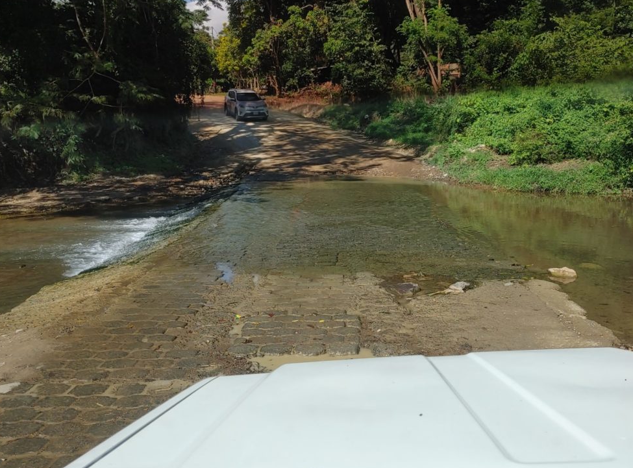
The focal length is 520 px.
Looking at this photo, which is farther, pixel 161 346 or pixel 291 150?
pixel 291 150

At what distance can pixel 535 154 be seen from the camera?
1472 centimetres

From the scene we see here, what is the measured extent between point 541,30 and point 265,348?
994 inches

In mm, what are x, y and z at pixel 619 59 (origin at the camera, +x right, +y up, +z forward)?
(9477, 5472, 16420)

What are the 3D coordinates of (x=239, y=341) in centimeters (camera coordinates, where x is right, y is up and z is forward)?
(-77, -106, 521)

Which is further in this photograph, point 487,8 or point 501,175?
point 487,8

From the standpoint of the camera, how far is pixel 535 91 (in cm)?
1743

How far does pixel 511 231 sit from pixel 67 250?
26.7ft

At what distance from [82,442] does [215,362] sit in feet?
4.54

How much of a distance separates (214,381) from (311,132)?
2303 cm

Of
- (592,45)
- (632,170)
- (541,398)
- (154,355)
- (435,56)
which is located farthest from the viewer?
(435,56)

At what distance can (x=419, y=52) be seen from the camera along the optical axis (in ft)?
83.4

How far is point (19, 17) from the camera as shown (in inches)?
556

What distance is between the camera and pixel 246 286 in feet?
22.4

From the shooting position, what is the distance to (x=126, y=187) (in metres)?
15.0

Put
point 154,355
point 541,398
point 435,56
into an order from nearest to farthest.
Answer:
point 541,398, point 154,355, point 435,56

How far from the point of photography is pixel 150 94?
1563 centimetres

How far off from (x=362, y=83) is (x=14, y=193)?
18950 millimetres

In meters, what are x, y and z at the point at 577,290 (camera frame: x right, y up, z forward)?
(3.37, -0.73, 6.79)

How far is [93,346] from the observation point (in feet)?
16.9

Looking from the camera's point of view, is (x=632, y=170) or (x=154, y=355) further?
(x=632, y=170)

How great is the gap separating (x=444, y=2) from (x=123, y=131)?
17.4 meters

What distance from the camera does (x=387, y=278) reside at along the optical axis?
712 cm
